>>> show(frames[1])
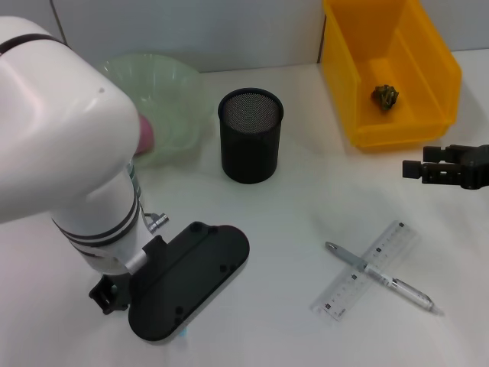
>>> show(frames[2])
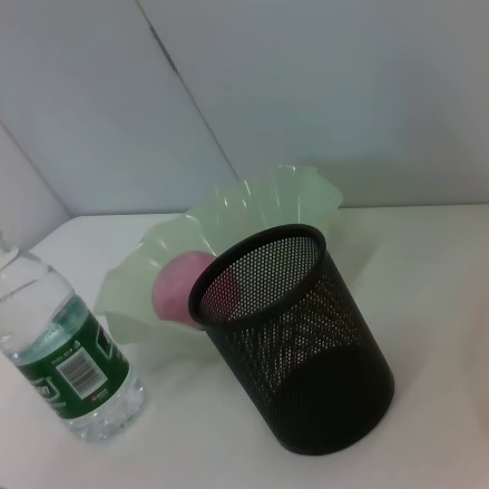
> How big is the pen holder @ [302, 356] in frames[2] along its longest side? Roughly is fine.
13 cm.
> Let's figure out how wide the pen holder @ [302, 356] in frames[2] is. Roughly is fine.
8 cm.
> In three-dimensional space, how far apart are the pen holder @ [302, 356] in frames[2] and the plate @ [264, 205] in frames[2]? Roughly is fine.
27 cm.
